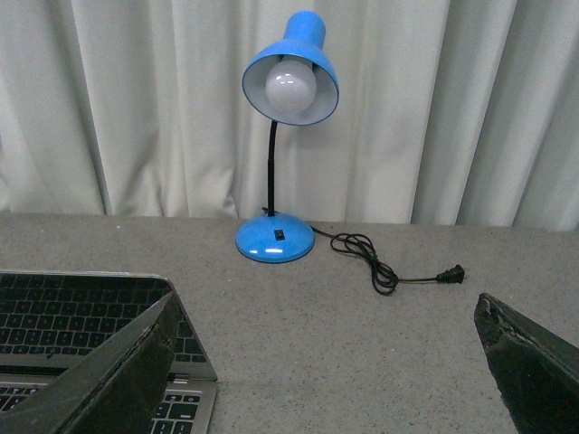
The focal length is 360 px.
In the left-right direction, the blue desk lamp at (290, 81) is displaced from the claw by 0.8 centimeters left.
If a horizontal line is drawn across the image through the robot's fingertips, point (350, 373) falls below it.
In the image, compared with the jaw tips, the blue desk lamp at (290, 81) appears higher.
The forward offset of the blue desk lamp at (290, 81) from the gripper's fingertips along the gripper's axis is 35.9 centimeters.
